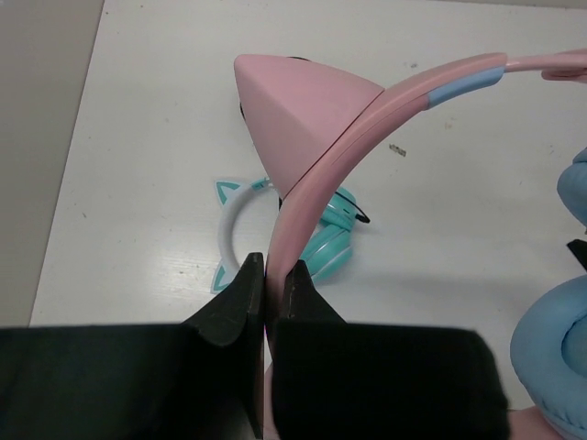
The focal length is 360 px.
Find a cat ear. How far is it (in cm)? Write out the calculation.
Location: (223, 272)
Edges: (211, 287), (228, 269)
Apparent size = √((228 − 211)² + (287 − 269)²) = 25 px
Real size ≈ 3.6 cm
Distance from the camera = focal length × real size / apparent size = 360 × 3.6 / 25 = 51.8 cm
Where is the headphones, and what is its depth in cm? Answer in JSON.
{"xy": [316, 116], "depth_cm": 11.1}
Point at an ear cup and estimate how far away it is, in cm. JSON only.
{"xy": [548, 339], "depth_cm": 15.3}
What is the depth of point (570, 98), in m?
0.618
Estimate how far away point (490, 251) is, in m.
0.555
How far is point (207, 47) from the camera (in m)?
0.639
